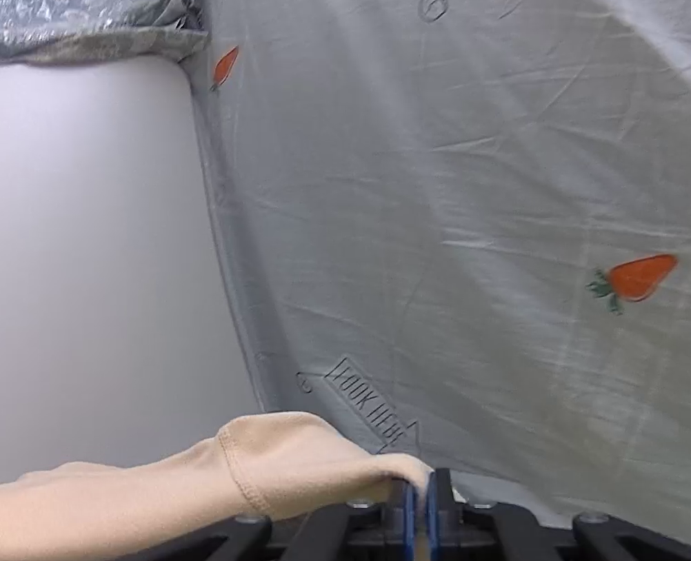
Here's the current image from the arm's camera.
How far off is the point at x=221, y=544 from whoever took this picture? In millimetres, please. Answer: 79 millimetres
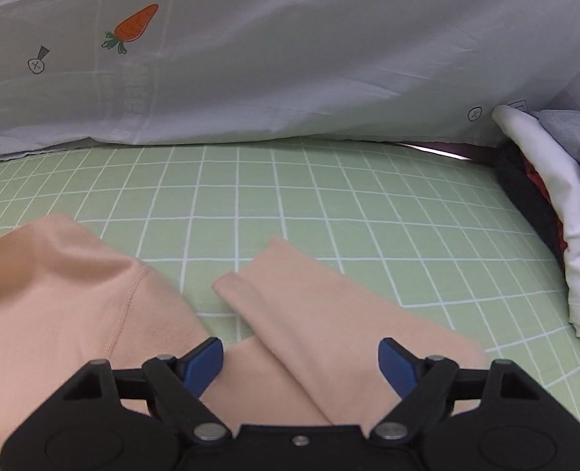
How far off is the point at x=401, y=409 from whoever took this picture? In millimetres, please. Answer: 58 millimetres
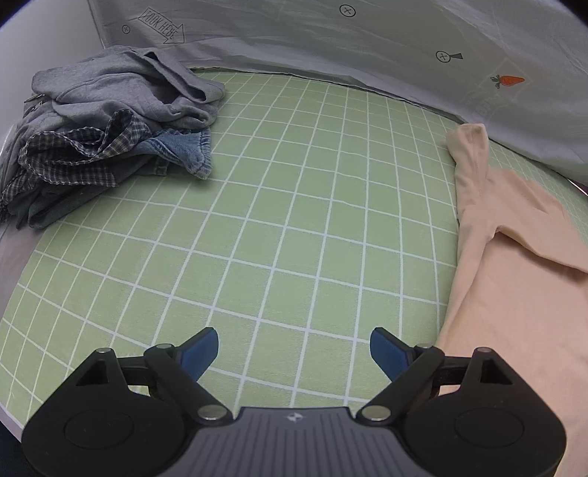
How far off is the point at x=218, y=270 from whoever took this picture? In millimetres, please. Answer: 228 millimetres
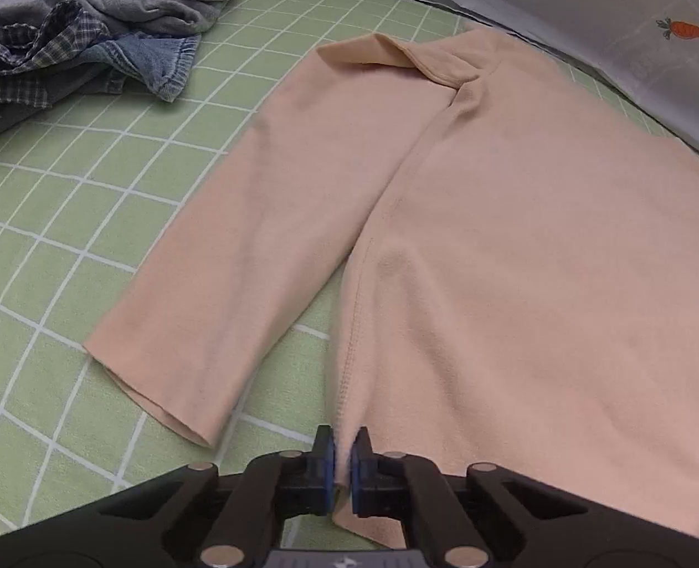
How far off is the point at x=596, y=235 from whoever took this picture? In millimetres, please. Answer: 234 millimetres
